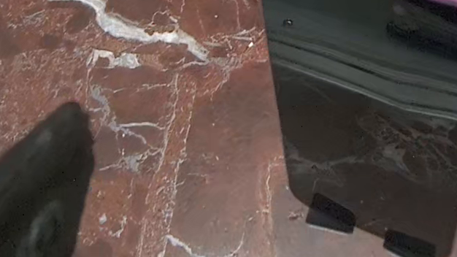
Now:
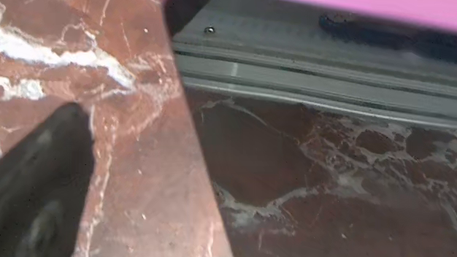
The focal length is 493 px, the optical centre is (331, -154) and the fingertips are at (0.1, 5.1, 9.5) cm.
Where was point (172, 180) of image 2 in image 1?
[238, 131]
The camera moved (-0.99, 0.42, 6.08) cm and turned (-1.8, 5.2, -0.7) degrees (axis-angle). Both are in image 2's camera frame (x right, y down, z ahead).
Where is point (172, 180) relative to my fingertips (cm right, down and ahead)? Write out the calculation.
Same point in image 1: (238, 131)
Lens distortion: small
With the camera's turn undone = (238, 131) rotated by (1.8, -5.2, 0.7) degrees = (189, 115)
Disparity in y = 115 − 180 = -65 px
Pixels from centre = 115 − (-154) = 269 px
Depth = (focal length × move down − pixels from centre × move ahead) ÷ disparity = (493 × 0.42 − 269 × 6.08) ÷ (-65) = (207.06 − 1635.52) ÷ (-65) = -1428.46 ÷ (-65) = 22.0 cm
Right of the camera ≈ -7.1 cm
Down from the camera ≈ 13.9 cm
Offset = (right, down, depth) − fingertips = (-7.1, 13.9, 22.0) − (0.1, 5.1, 9.5) = (-7.2, 8.8, 12.5) cm
Between the fingers? no
